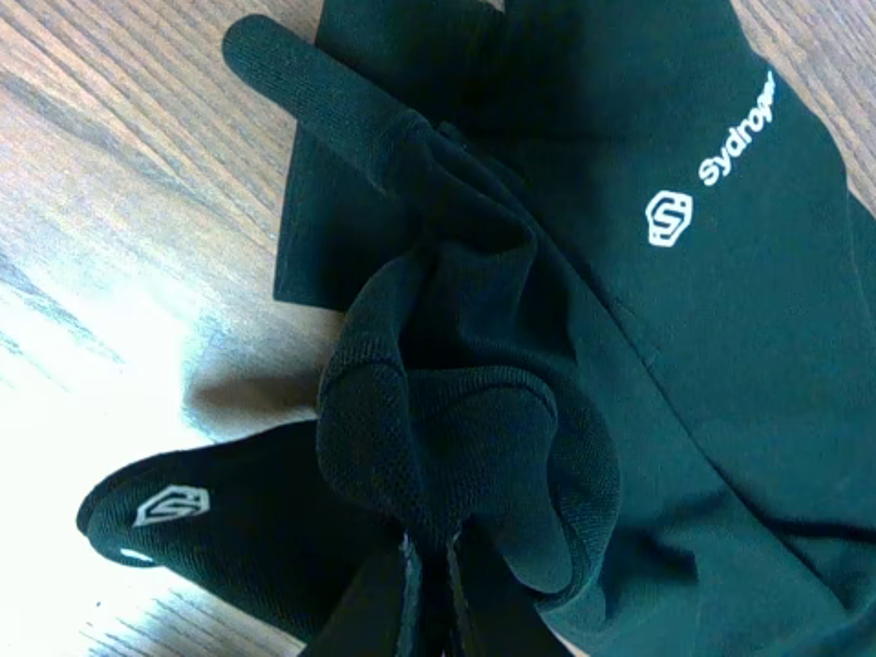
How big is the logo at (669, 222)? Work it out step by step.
Actual span: about 2.4 cm
Opposite edges: (669, 191), (669, 246)
Apparent span = 246 - 191 = 55 px
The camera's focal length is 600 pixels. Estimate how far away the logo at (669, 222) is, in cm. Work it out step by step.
Distance = focal length * actual span / apparent span = 600 * 2.4 / 55 = 26.2 cm
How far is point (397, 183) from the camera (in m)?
0.23
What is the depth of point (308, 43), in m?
0.24
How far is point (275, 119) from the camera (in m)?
0.24
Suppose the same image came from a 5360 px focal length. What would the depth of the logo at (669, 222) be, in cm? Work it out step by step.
Distance = focal length * actual span / apparent span = 5360 * 2.4 / 55 = 233.9 cm
